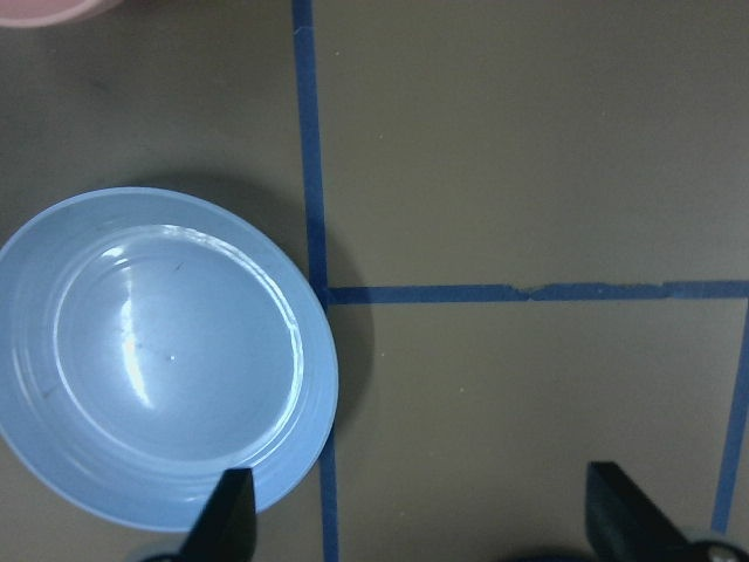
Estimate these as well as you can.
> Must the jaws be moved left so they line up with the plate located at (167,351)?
yep
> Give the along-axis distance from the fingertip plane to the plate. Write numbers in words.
fifteen centimetres
